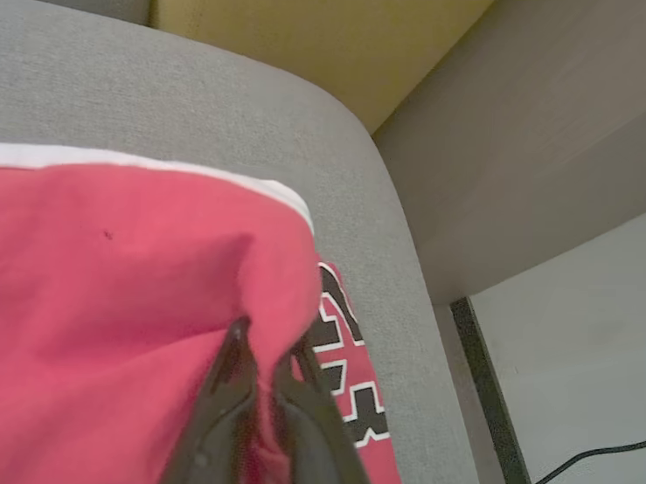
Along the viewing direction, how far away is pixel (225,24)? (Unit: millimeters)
414 mm
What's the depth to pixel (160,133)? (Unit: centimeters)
25.8 cm
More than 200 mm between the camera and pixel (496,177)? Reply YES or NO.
YES
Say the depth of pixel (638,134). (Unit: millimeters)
420 mm
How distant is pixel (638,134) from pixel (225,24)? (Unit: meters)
0.379 m
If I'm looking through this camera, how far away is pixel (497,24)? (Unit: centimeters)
49.2 cm
